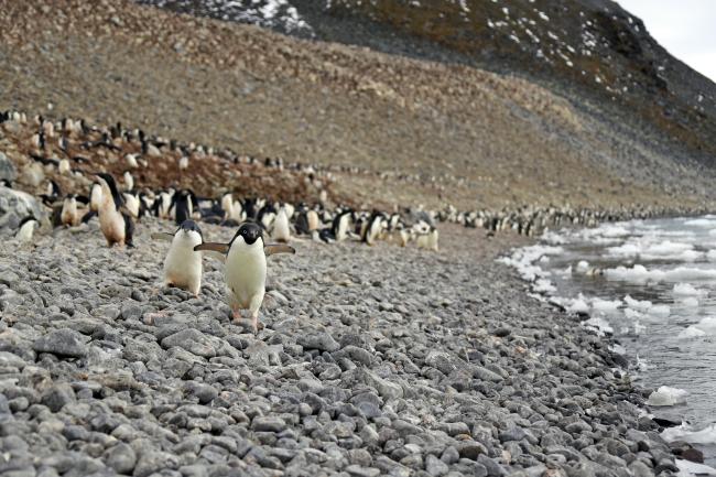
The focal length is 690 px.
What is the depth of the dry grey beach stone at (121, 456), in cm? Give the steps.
Edges: (105, 458), (137, 458)
Real span ~ 15.5 cm
Span in the image = 137 - 105 = 32 px
Distance = focal length * real span / span in the image = 690 * 15.5 / 32 = 334.2 cm
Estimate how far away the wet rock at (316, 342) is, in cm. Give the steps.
Edges: (297, 341), (339, 344)
Real span ~ 37.9 cm
Span in the image = sqrt((339 - 297)**2 + (344 - 341)**2) = 42 px
Distance = focal length * real span / span in the image = 690 * 37.9 / 42 = 622.6 cm
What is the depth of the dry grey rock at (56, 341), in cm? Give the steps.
Edges: (34, 340), (88, 350)
Real span ~ 35.2 cm
Span in the image = sqrt((88 - 34)**2 + (350 - 340)**2) = 55 px
Distance = focal length * real span / span in the image = 690 * 35.2 / 55 = 441.6 cm
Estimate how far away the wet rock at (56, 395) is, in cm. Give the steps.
Edges: (45, 405), (71, 387)
Real span ~ 17.4 cm
Span in the image = sqrt((71 - 45)**2 + (405 - 387)**2) = 32 px
Distance = focal length * real span / span in the image = 690 * 17.4 / 32 = 375.2 cm
